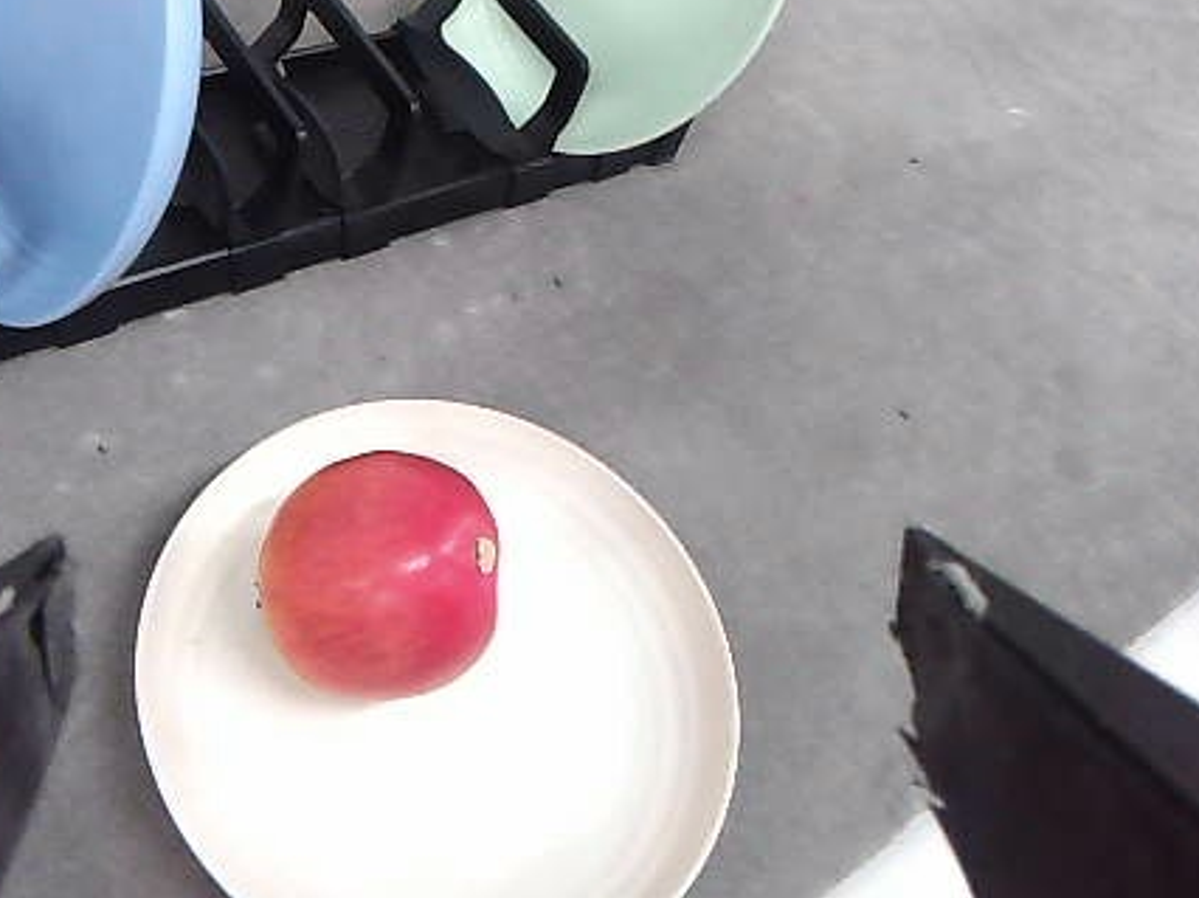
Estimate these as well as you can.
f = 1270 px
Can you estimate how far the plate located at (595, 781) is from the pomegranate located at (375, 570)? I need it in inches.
Somewhere around 4.5 inches.

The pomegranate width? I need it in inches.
About 3.0 inches across.

